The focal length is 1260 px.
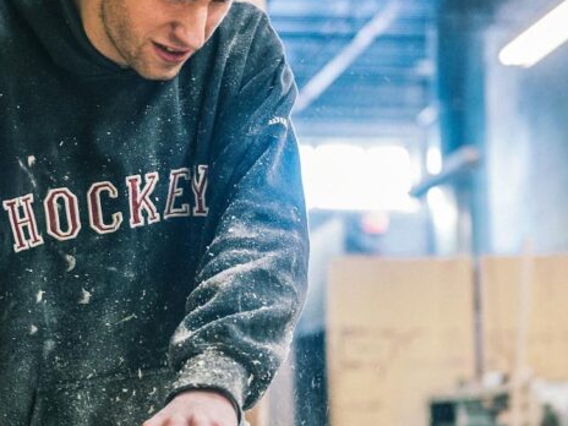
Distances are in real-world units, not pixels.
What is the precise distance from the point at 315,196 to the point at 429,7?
303cm

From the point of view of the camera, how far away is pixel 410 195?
42.8 feet

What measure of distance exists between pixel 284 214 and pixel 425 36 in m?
10.2

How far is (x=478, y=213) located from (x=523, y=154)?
0.98 meters

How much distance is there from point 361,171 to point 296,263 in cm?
1292

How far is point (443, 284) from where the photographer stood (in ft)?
25.8

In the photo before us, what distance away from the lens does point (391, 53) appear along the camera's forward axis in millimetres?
11940

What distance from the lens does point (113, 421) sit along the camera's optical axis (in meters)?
1.39

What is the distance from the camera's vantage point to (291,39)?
1125 cm

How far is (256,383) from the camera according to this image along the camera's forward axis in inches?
48.9

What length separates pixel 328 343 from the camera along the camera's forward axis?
305 inches

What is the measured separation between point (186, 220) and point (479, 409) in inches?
199

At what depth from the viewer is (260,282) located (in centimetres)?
130

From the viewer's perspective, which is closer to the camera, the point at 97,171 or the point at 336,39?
the point at 97,171

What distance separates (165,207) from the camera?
1.45 metres

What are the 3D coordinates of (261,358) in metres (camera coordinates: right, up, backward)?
(-0.02, -0.14, -1.24)

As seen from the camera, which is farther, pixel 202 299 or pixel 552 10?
pixel 552 10

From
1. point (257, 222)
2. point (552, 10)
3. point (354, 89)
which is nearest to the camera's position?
point (257, 222)

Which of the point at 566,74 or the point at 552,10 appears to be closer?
the point at 552,10

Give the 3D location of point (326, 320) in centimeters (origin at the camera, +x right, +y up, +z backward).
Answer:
(26, -66, -782)

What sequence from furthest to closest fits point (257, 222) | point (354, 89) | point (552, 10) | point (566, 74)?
1. point (354, 89)
2. point (566, 74)
3. point (552, 10)
4. point (257, 222)

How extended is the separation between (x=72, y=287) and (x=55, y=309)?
0.03m

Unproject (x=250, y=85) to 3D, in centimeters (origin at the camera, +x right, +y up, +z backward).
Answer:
(-4, 15, -151)
